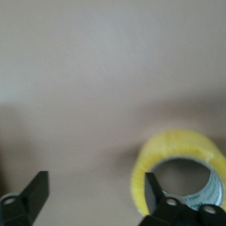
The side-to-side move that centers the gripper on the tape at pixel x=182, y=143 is 8 cm to the right.
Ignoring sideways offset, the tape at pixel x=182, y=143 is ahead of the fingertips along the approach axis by 2 cm.
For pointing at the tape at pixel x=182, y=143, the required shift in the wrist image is up.
